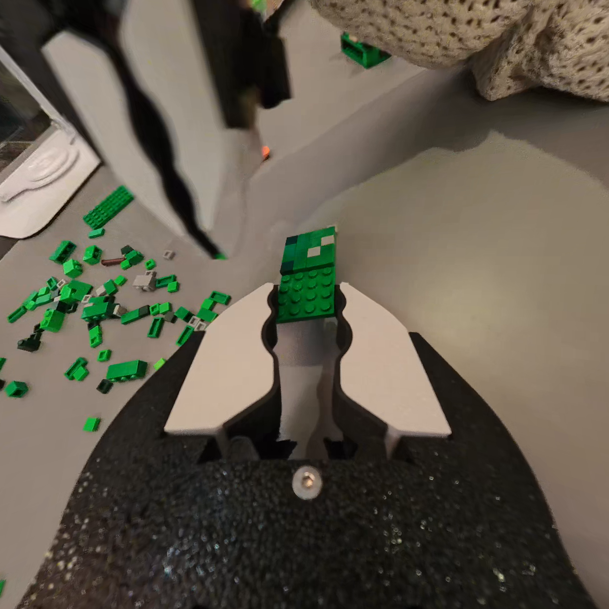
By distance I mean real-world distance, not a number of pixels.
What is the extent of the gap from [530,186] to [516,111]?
3.38 inches

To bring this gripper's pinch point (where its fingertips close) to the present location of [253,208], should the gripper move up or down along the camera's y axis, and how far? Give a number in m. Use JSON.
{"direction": "up", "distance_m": 0.078}

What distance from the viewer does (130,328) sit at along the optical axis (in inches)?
7.98

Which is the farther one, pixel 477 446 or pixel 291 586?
pixel 477 446

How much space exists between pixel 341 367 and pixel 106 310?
8.39 inches

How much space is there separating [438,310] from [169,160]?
0.16 meters

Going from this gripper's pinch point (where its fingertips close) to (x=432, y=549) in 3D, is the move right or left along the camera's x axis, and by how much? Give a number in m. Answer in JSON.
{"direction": "right", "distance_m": 0.020}

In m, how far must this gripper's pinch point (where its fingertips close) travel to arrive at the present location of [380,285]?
0.06

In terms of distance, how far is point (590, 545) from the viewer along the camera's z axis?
10.1 centimetres

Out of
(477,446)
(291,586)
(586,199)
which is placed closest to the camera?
(291,586)

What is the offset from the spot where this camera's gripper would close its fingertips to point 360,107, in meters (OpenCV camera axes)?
(0.057, -0.193, 0.118)

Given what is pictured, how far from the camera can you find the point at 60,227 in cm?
29.0

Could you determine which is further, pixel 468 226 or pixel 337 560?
pixel 468 226

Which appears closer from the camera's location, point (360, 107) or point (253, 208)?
point (253, 208)

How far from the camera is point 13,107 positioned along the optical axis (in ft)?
8.27

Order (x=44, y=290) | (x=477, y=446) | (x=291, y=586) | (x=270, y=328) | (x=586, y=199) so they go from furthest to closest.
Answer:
(x=44, y=290) > (x=586, y=199) > (x=270, y=328) > (x=477, y=446) > (x=291, y=586)

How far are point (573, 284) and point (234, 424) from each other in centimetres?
19.2

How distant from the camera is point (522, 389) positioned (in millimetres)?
128

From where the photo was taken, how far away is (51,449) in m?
0.17

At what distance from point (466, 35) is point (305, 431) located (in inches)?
9.95

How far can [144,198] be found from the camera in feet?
0.38

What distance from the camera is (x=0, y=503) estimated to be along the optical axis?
16.3 cm

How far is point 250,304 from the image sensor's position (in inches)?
4.29

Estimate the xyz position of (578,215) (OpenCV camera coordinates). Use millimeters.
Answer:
(172, -56, 160)

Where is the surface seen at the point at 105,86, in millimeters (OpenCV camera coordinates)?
(-73, -80, 94)

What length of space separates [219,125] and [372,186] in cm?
15.3

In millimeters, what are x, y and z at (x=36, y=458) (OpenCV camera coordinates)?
(-180, 103, 171)
